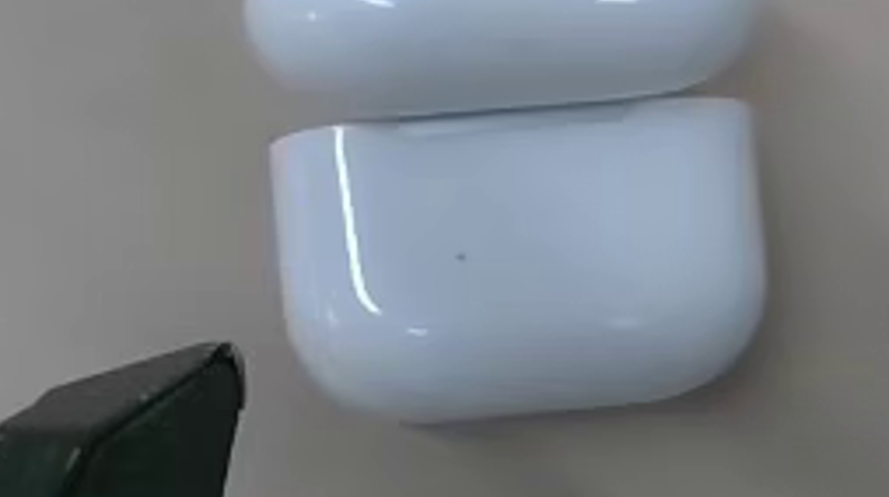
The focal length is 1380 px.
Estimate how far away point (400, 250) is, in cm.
12.5
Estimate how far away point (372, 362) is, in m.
0.124
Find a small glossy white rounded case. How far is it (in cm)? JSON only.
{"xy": [547, 250], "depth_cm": 12.7}
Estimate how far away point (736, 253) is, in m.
0.130
